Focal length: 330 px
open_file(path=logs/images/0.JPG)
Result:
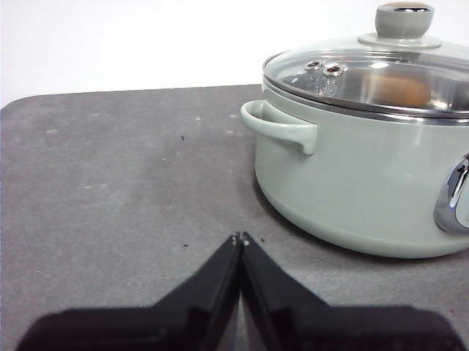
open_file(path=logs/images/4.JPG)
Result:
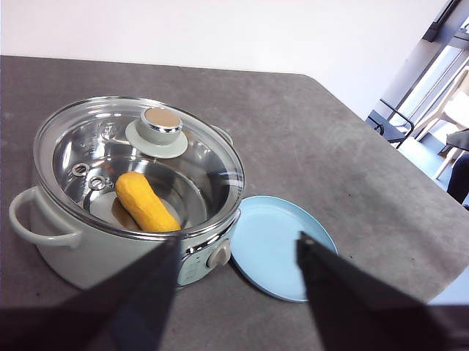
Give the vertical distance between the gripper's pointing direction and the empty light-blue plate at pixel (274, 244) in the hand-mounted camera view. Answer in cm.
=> 22.4 centimeters down
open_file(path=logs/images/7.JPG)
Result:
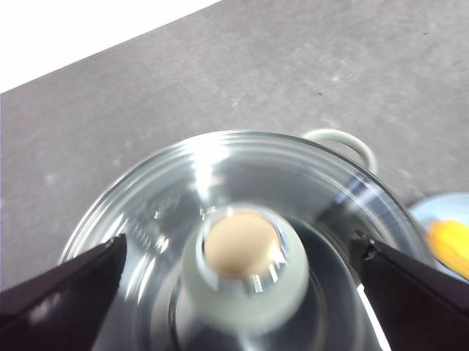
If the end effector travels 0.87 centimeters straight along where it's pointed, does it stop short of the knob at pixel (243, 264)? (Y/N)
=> Y
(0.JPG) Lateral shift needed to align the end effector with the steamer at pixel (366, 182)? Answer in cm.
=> 9.1 centimeters to the right
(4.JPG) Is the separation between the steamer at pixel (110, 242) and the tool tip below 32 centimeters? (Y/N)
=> Y
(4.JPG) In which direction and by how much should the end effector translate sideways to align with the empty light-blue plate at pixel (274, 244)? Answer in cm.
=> 5.6 centimeters to the right
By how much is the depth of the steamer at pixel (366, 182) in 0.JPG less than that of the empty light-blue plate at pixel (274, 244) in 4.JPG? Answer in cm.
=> 30.3 centimeters
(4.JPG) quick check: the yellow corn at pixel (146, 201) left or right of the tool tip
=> Left
